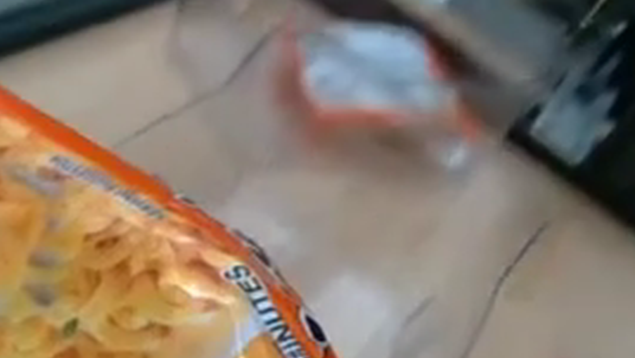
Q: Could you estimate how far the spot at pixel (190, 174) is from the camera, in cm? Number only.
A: 46.2
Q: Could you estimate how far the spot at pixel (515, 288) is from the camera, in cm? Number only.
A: 52.5
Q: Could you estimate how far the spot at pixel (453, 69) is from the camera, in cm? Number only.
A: 71.7
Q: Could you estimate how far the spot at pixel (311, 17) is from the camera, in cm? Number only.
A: 70.1
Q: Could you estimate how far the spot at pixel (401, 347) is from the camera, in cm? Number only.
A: 43.0
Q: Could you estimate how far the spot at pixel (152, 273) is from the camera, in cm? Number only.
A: 9.6
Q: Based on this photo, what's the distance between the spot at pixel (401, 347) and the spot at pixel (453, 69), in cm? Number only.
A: 35.2
